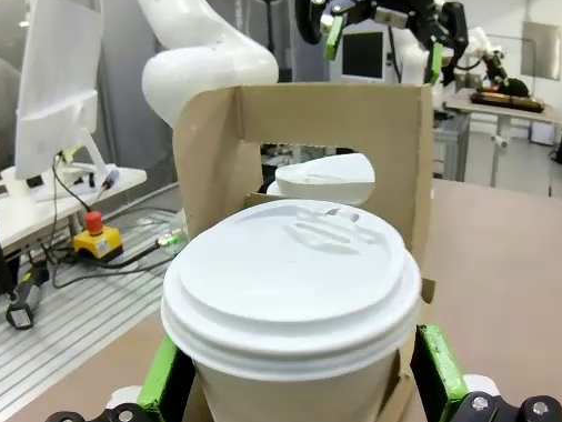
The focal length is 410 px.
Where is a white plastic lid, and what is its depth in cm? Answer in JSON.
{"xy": [299, 289], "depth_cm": 9.7}
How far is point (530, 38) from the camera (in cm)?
450.6
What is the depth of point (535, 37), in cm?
445.5
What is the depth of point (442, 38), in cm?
32.4
